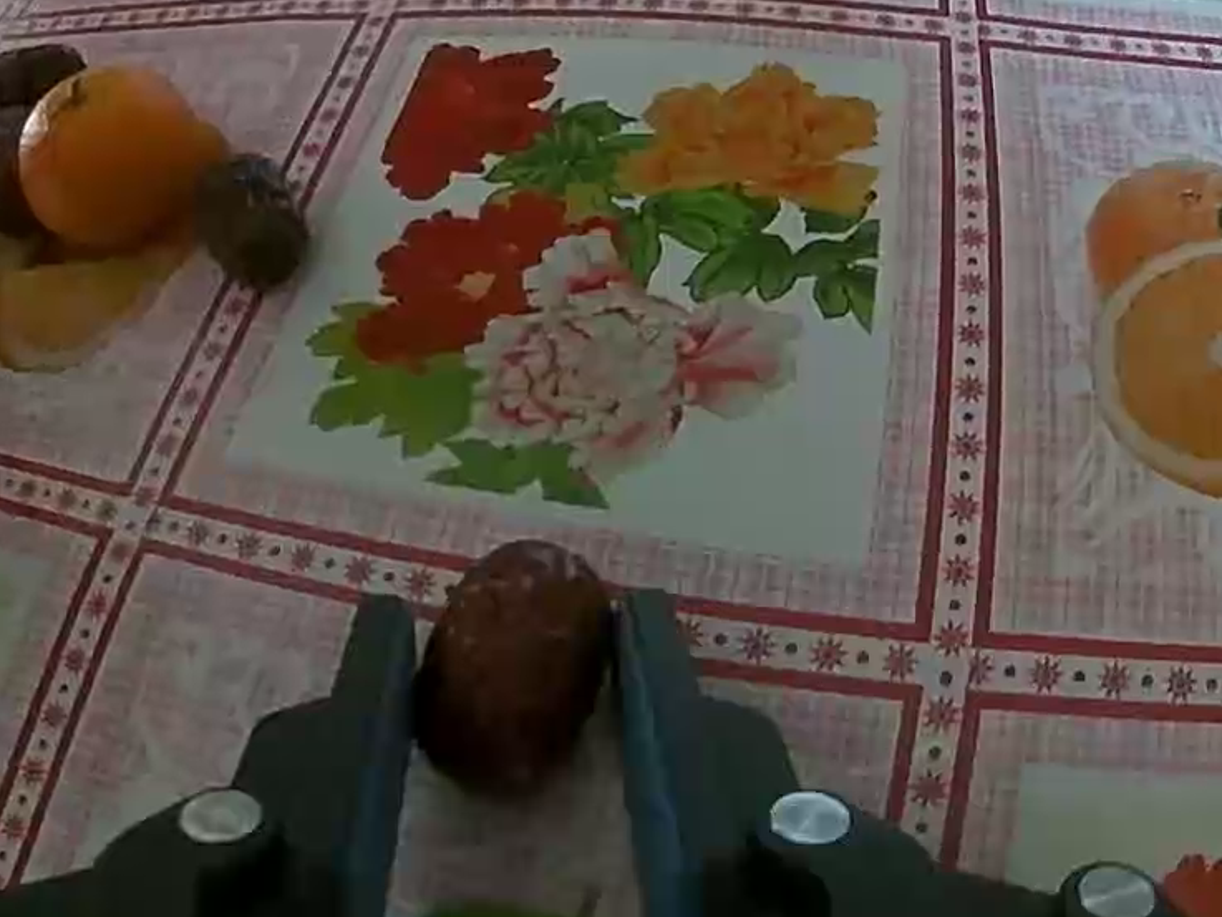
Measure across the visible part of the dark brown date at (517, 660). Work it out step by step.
True size ≈ 3.1 cm
Opposite edges: (474, 793), (556, 544)
Size in pixels = √((556 − 474)² + (793 − 544)²) = 262 px
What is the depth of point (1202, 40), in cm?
15.5
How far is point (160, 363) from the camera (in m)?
0.17
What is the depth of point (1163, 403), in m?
0.12
